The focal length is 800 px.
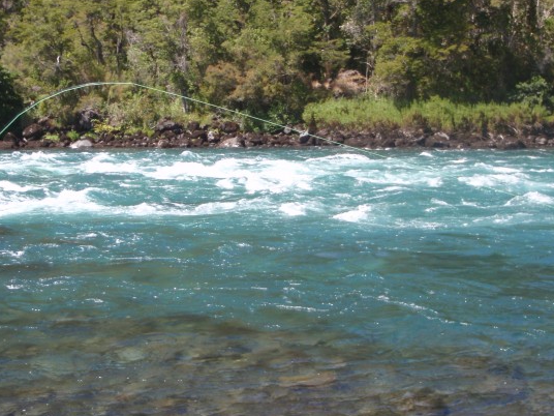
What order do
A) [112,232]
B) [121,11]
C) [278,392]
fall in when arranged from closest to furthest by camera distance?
1. [278,392]
2. [112,232]
3. [121,11]

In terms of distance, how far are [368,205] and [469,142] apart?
17.1 m

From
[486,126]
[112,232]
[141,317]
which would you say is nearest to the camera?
[141,317]

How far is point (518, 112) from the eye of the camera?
35718 millimetres

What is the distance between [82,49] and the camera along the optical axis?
41569 mm

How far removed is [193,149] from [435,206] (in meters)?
16.3

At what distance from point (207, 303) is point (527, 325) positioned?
12.2ft

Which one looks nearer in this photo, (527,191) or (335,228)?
(335,228)

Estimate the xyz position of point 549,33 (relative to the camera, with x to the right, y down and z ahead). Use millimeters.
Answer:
(13230, -8485, 39863)

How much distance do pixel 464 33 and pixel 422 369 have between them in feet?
105

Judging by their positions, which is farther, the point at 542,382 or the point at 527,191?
the point at 527,191

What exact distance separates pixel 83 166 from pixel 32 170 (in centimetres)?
191

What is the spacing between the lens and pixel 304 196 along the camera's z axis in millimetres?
18860

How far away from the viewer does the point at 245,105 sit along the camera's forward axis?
37690mm

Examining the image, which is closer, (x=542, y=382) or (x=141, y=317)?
(x=542, y=382)

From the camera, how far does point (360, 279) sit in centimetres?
1104

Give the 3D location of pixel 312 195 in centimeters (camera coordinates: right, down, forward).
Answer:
(84, -31, 1903)

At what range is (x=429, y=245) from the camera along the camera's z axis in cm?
1322

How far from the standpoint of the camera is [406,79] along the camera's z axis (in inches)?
1469

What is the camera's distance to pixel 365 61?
41.6 m

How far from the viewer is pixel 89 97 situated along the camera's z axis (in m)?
38.5

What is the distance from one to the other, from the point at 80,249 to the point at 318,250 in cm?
387

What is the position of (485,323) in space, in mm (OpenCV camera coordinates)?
(2335, 1295, 9190)
